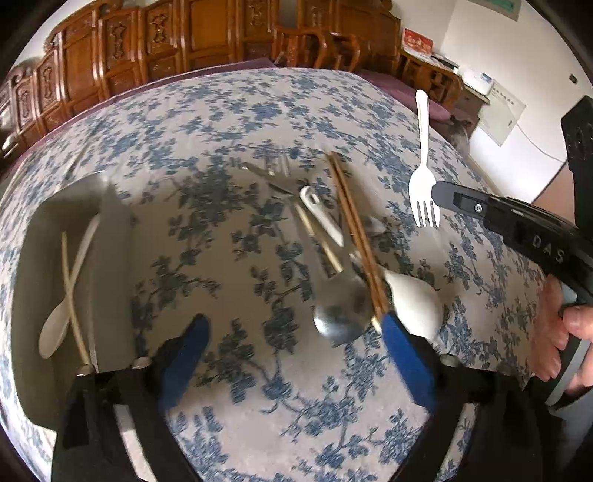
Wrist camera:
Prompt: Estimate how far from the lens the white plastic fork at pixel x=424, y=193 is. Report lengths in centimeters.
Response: Around 15.0 centimeters.

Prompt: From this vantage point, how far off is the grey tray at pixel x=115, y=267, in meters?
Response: Around 0.130 meters.

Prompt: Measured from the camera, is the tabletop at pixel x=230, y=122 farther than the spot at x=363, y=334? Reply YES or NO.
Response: YES.

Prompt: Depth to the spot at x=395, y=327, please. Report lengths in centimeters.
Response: Around 9.8 centimeters.

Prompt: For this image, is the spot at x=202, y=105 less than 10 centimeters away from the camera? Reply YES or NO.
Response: NO.

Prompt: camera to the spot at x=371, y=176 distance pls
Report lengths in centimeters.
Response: Around 24.8 centimeters.

